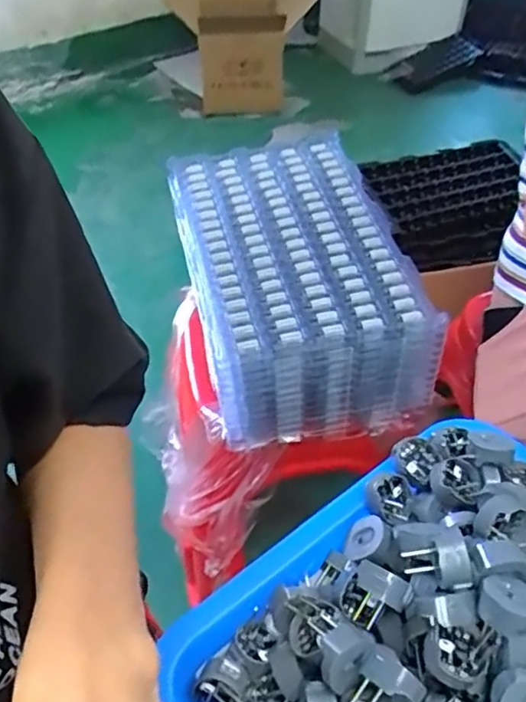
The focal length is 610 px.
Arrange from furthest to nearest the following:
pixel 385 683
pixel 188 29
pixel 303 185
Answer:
pixel 188 29, pixel 303 185, pixel 385 683

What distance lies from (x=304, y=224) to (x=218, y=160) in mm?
185

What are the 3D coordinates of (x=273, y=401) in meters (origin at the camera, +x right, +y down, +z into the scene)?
(0.011, 0.053, 0.647)

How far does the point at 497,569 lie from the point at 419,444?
0.097 metres

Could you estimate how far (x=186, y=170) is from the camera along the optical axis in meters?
0.806

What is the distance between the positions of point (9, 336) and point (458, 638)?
239 millimetres

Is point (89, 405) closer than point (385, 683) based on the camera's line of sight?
No

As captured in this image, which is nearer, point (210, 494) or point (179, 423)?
point (210, 494)

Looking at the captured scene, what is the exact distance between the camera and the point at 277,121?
221.0 centimetres

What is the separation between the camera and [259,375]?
23.98 inches

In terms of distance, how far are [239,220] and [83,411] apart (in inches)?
18.23

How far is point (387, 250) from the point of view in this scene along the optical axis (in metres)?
0.685

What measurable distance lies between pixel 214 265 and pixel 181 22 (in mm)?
1918

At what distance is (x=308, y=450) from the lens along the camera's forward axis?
2.426 ft

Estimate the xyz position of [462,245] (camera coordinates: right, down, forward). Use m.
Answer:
(0.357, -0.188, 1.094)

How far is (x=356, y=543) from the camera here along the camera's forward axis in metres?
0.342

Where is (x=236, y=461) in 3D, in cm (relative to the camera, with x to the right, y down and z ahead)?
(-3.2, 13.4, 73.8)

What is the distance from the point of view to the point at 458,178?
1243mm

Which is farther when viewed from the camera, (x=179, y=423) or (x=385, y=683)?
(x=179, y=423)

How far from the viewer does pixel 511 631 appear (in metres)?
0.265

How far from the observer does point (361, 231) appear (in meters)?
0.716

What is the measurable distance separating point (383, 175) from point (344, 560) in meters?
1.029

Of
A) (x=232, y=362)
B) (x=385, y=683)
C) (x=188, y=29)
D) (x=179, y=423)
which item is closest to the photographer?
(x=385, y=683)
